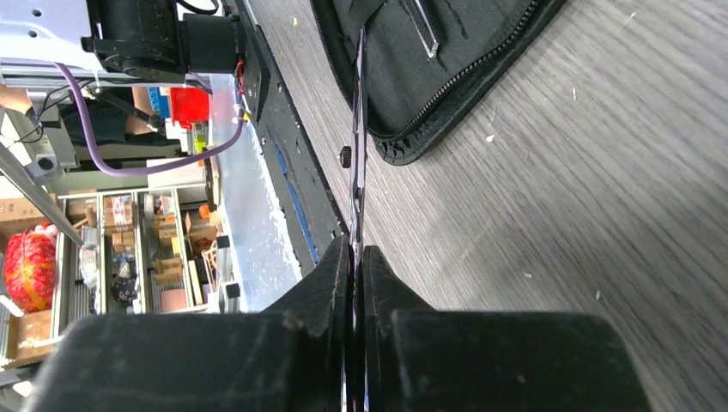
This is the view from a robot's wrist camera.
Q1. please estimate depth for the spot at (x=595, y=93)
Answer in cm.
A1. ~9.9 cm

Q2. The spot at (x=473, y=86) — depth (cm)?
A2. ~12.9 cm

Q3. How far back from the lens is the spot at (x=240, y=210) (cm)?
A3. ~61.9 cm

